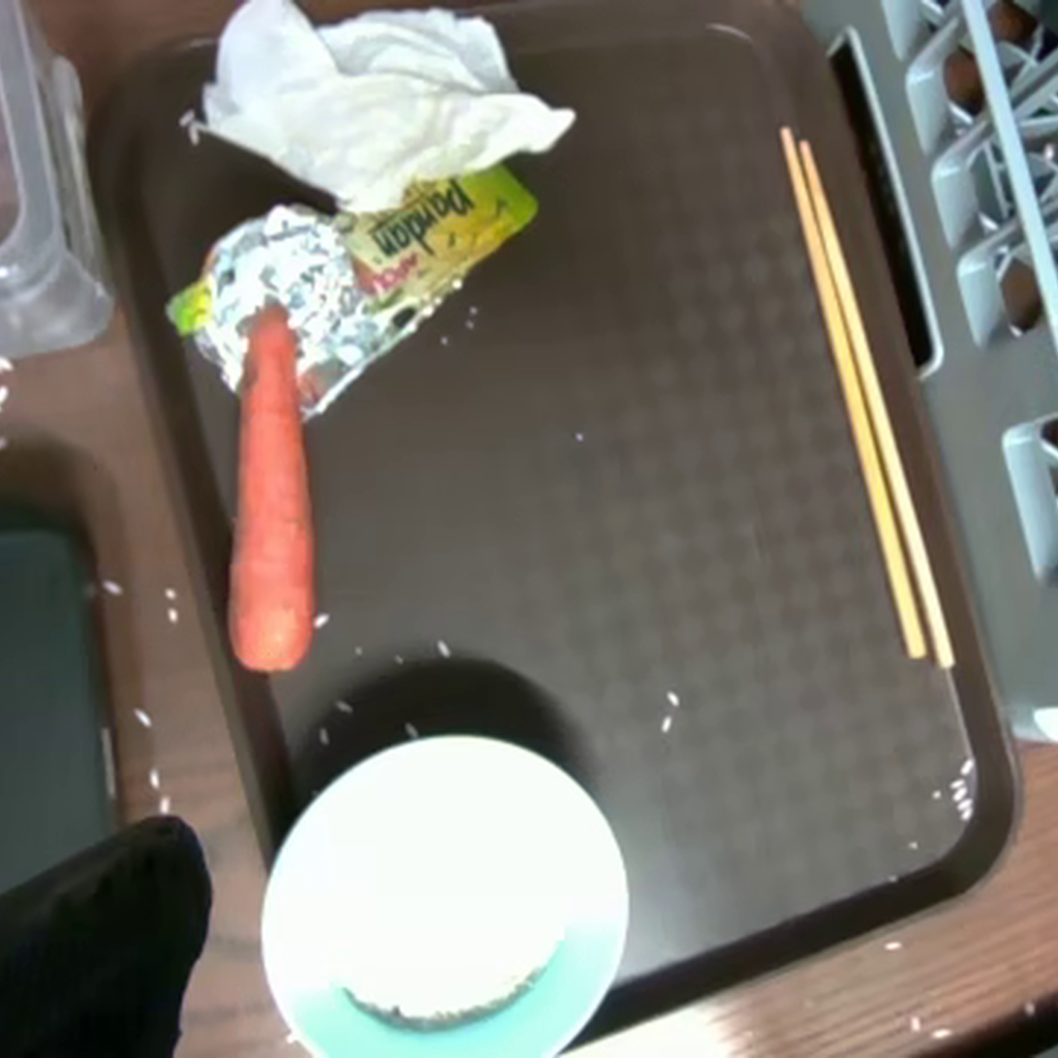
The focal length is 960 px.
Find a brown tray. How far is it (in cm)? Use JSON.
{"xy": [603, 553], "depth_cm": 38.7}
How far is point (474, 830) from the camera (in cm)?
35.3
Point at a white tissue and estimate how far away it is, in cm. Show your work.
Location: (374, 101)
Endpoints: (203, 98), (570, 120)
Size in pixels = √((570 − 203)² + (120 − 98)²) = 368 px
Real size ≈ 13.9 cm
Depth = focal length × real size ÷ size in pixels = 960 × 13.9 ÷ 368 = 36.3 cm
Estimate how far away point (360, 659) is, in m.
0.362
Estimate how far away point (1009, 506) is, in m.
0.381
